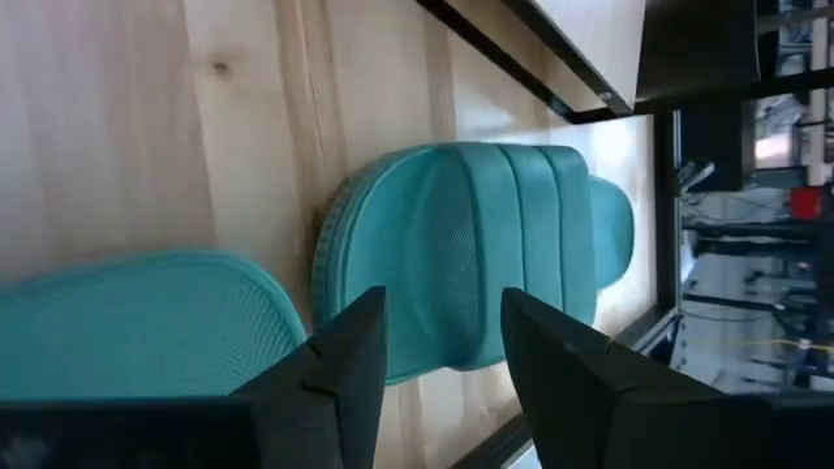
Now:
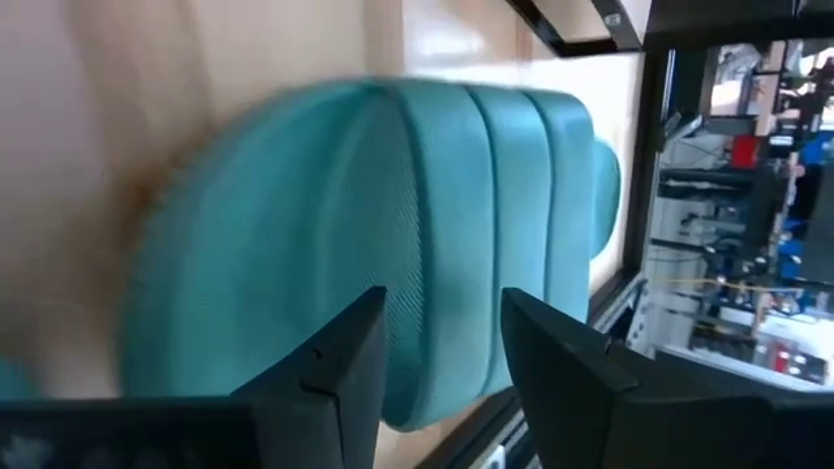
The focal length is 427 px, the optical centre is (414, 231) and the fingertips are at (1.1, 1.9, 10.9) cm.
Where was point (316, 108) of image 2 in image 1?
[406, 163]
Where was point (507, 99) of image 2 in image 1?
[525, 151]
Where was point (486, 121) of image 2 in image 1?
[512, 166]
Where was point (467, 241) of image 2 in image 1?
[505, 254]
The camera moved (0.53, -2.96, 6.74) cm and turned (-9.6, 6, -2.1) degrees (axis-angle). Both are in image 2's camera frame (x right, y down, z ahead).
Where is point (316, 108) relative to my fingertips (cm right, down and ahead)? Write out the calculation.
Match in image 1: (406, 163)
Lens distortion: small
With the camera's turn undone = (406, 163) rotated by (9.6, -6, 2.1) degrees = (364, 85)
Parallax in x = 364 - 316 = 48 px
Pixels from centre = 364 - 414 = -50 px
Depth = (focal length * move right - pixels from centre * move ahead) / parallax = (427 * 0.53 - (-50) * 6.74) / 48 = (226.31 - (-337)) / 48 = 563.31 / 48 = 11.7 cm
Right of the camera = (x - centre x) * depth / focal length = (316 - 414) * 11.7 / 427 = -2.7 cm
Down from the camera = (y - centre y) * depth / focal length = (108 - 231) * 11.7 / 427 = -3.4 cm
From the fingertips = (right, down, depth) - fingertips = (-2.7, -3.4, 11.7) - (1.1, 1.9, 10.9) = (-3.8, -5.3, 0.8) cm
Between the fingers? no
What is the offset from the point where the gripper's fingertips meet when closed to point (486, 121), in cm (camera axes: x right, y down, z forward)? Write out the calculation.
Match in image 1: (512, 166)
Lens distortion: small
With the camera's turn undone = (512, 166) rotated by (9.6, -6, 2.1) degrees = (472, 95)
Parallax in y = 95 - 121 = -26 px
Pixels from centre = 95 - 231 = -136 px
Depth = (focal length * move down - pixels from centre * move ahead) / parallax = (427 * (-2.96) - (-136) * 6.74) / (-26) = (-1263.92 - (-916.64)) / (-26) = -347.28 / (-26) = 13.4 cm
Right of the camera = (x - centre x) * depth / focal length = (486 - 414) * 13.4 / 427 = 2.3 cm
Down from the camera = (y - centre y) * depth / focal length = (121 - 231) * 13.4 / 427 = -3.5 cm
From the fingertips = (right, down, depth) - fingertips = (2.3, -3.5, 13.4) - (1.1, 1.9, 10.9) = (1.2, -5.4, 2.5) cm
Between the fingers? no
